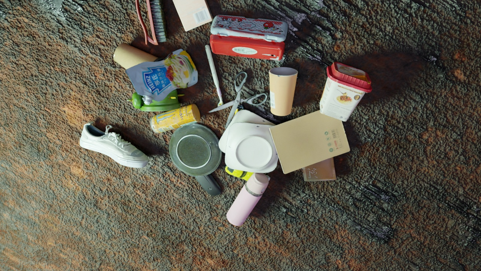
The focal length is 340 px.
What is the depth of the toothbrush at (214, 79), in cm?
100.6
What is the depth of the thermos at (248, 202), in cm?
112.2
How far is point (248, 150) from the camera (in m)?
1.00
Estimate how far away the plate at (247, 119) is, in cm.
104.8
